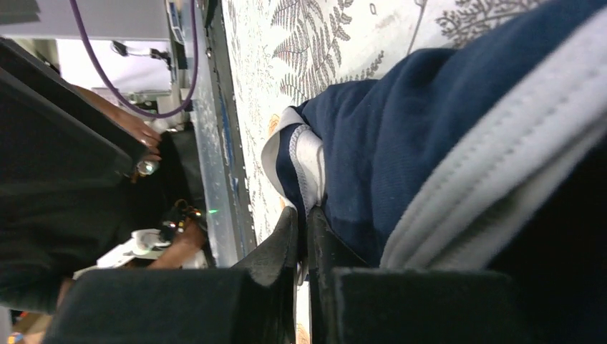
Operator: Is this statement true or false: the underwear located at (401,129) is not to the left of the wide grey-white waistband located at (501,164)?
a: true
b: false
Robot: b: false
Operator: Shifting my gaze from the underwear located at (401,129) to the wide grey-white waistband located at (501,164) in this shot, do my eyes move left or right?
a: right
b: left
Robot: a: right
